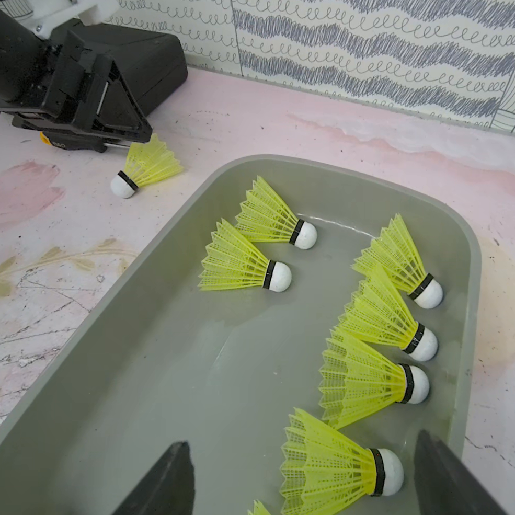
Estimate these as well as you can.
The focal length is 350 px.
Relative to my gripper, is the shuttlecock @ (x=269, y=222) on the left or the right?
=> Left
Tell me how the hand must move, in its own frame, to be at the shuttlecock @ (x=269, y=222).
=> 0.033 meters left / 0.034 meters down / 0.254 meters forward
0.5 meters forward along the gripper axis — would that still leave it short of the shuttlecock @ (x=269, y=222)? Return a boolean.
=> False
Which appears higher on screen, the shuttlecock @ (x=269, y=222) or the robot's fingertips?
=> The shuttlecock @ (x=269, y=222)
